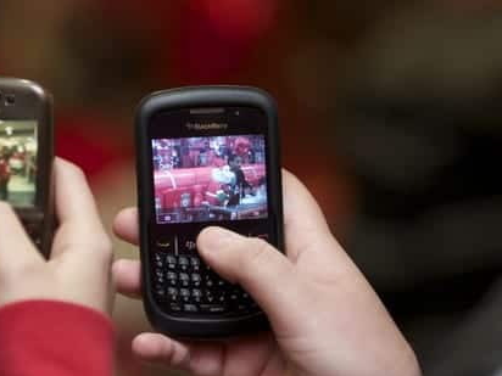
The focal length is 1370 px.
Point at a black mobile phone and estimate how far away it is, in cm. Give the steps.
Location: (201, 194)
Edges: (191, 337), (213, 87)
Size in pixels = √((213 − 191)² + (337 − 87)²) = 251 px
True size ≈ 11.5 cm
Distance from the camera = focal length × true size ÷ size in pixels = 1370 × 11.5 ÷ 251 = 62.8 cm
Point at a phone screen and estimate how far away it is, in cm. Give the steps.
Location: (210, 179)
Edges: (154, 181), (266, 175)
Size in pixels = √((266 − 154)² + (181 − 175)²) = 112 px
True size ≈ 5.1 cm
Distance from the camera = focal length × true size ÷ size in pixels = 1370 × 5.1 ÷ 112 = 62.4 cm
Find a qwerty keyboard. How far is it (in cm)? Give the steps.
Location: (196, 287)
Edges: (152, 269), (256, 310)
Size in pixels = √((256 − 152)² + (310 − 269)²) = 112 px
True size ≈ 5.1 cm
Distance from the camera = focal length × true size ÷ size in pixels = 1370 × 5.1 ÷ 112 = 62.4 cm
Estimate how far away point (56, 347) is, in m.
0.509
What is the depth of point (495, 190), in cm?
76.5
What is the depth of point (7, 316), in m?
0.516
